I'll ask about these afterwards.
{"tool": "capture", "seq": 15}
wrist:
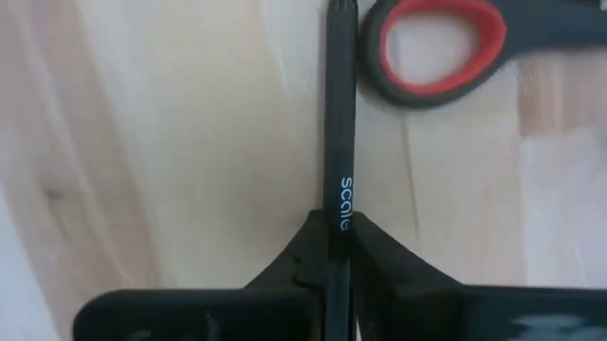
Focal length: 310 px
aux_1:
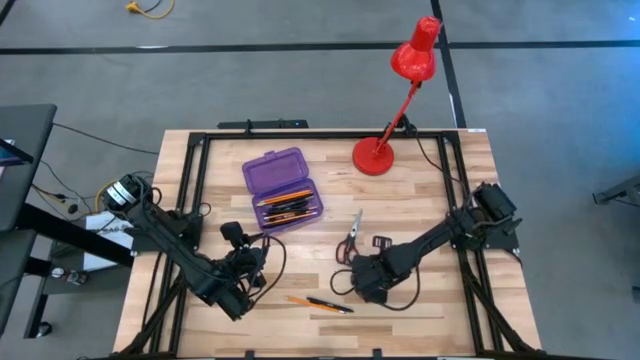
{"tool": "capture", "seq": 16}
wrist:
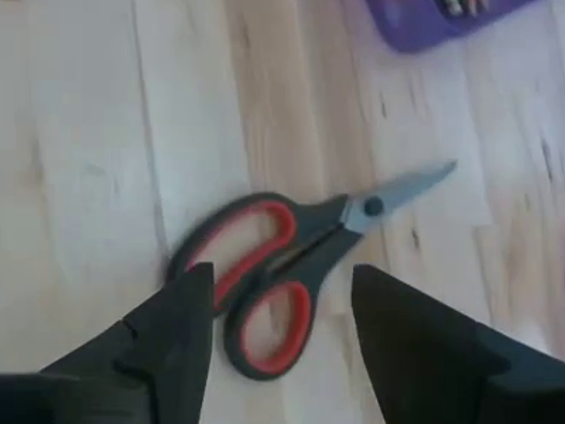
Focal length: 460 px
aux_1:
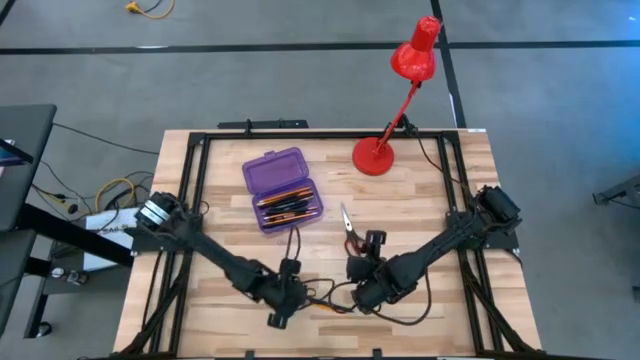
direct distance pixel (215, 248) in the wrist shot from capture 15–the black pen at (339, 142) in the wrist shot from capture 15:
5 cm
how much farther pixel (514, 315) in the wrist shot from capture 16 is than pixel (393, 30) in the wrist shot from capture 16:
5 cm
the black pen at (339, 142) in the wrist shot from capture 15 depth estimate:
9 cm
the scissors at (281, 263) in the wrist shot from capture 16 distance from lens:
21 cm
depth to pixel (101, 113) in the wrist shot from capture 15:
8 cm
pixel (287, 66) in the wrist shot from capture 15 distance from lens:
8 cm
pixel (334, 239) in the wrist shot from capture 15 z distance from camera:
9 cm
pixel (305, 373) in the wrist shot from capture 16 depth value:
22 cm
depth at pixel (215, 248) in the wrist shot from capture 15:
9 cm
